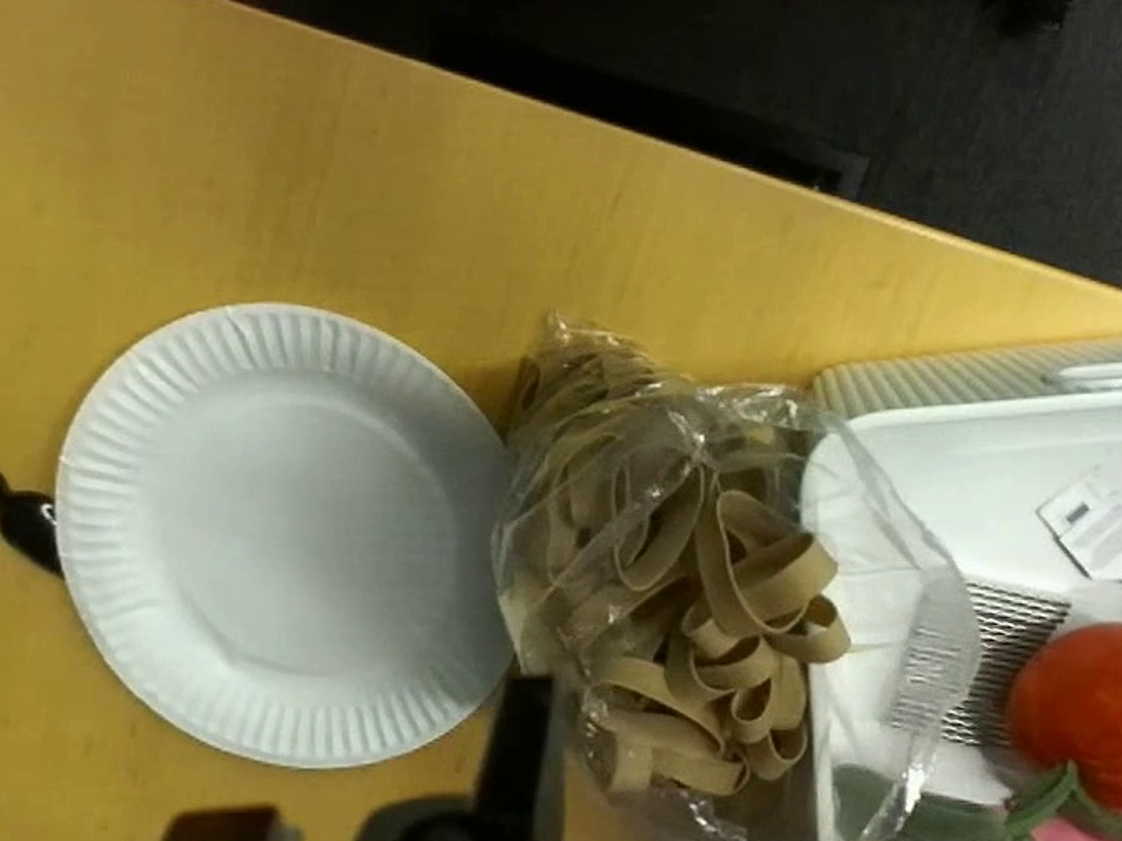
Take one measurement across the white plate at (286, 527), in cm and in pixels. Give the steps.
Real span ≈ 22.4 cm
Edge pixels: (273, 305), (286, 767)
Apparent span = sqrt((286 - 273)^2 + (767 - 305)^2) = 462 px
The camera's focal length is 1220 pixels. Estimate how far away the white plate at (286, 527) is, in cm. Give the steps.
Distance = focal length * real span / apparent span = 1220 * 22.4 / 462 = 59.2 cm
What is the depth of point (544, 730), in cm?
13.8
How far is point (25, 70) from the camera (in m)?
0.523
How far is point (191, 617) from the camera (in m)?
0.600
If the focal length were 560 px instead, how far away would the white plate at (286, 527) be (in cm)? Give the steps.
Distance = focal length * real span / apparent span = 560 * 22.4 / 462 = 27.2 cm
